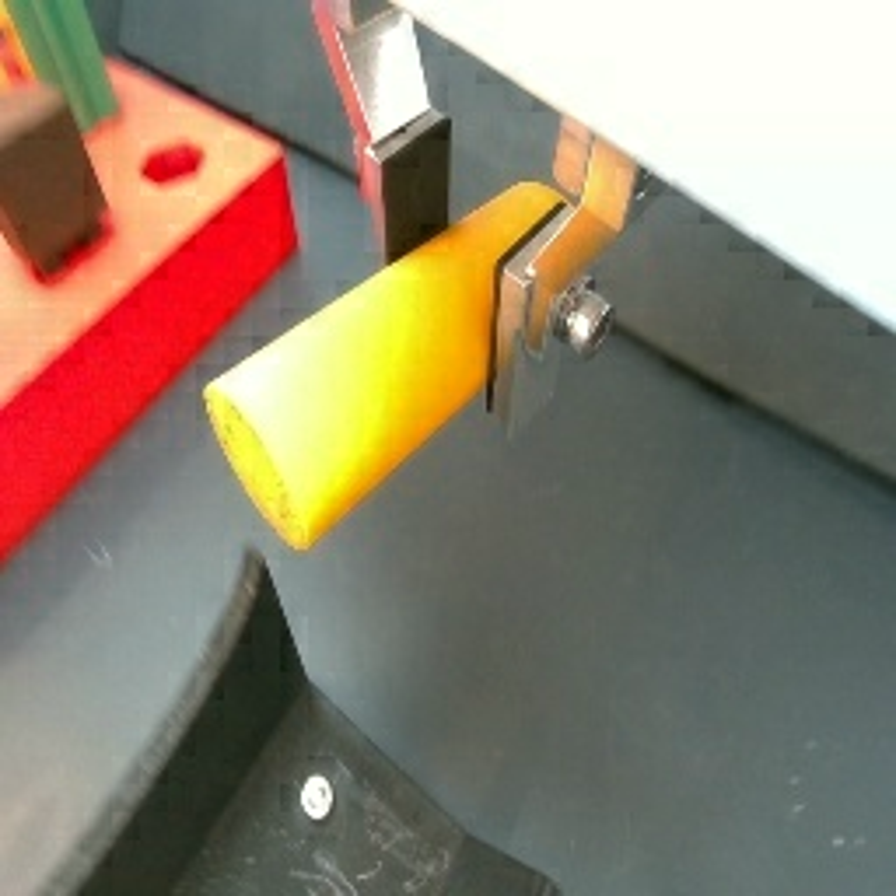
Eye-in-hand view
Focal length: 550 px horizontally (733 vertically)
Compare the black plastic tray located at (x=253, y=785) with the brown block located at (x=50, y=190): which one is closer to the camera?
The black plastic tray.

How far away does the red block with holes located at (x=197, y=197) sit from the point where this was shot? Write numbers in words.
Twenty-eight centimetres.

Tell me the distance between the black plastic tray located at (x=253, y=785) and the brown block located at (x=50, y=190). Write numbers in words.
Twenty centimetres.

